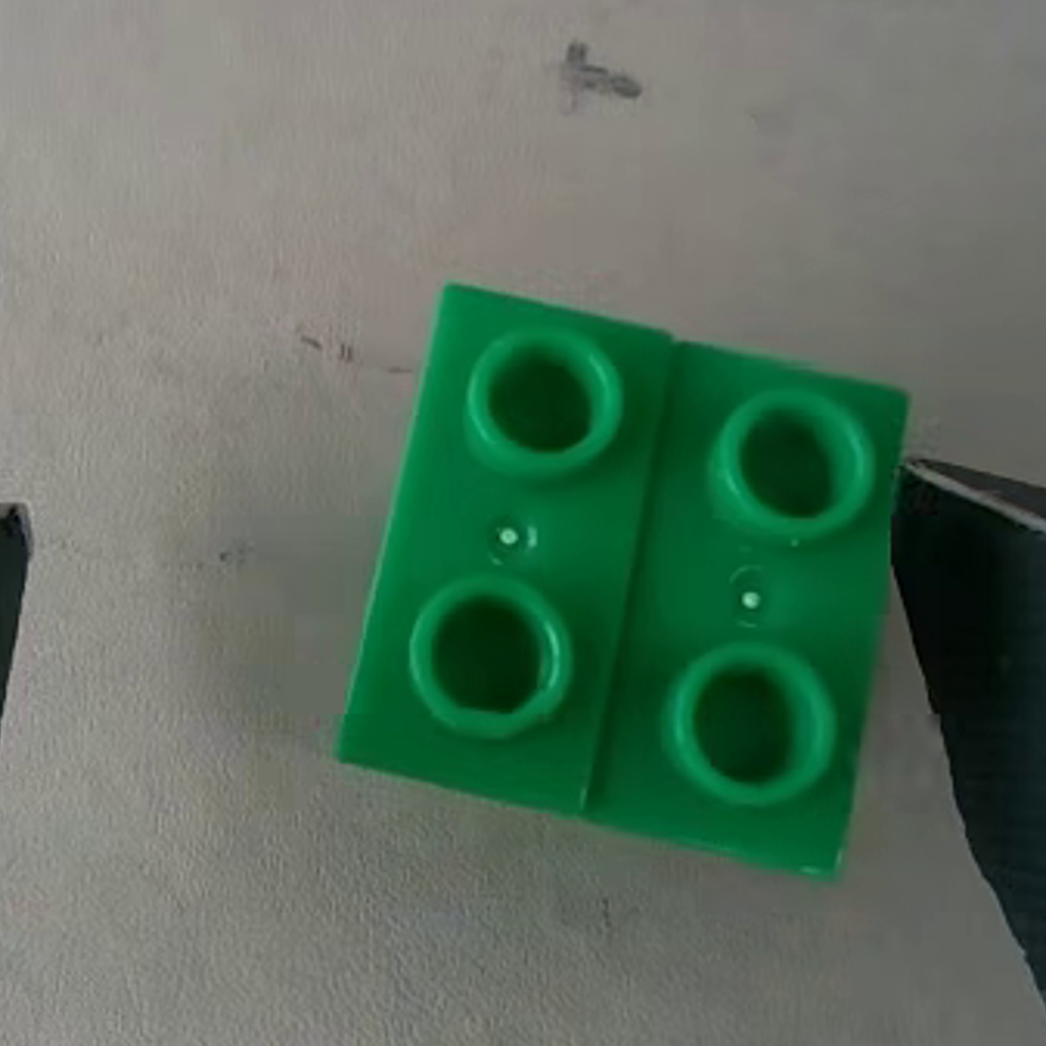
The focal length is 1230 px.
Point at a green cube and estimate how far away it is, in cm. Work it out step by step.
Pixel: (631, 591)
Opposite edges: (388, 522), (875, 635)
Size in the image = sqrt((875 - 388)^2 + (635 - 522)^2) = 500 px
Actual size: about 3.4 cm
Depth = focal length * actual size / size in the image = 1230 * 3.4 / 500 = 8.4 cm
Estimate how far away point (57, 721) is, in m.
0.103
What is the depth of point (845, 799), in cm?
8.0
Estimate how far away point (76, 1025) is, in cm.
9.7
